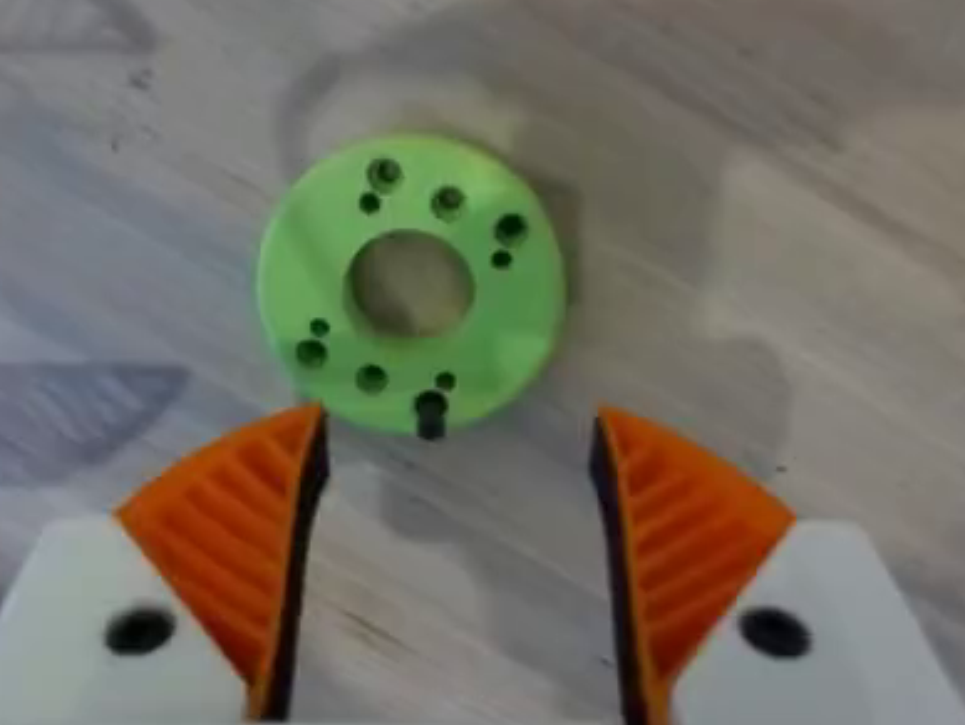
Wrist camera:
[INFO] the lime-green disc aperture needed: 8.7 cm
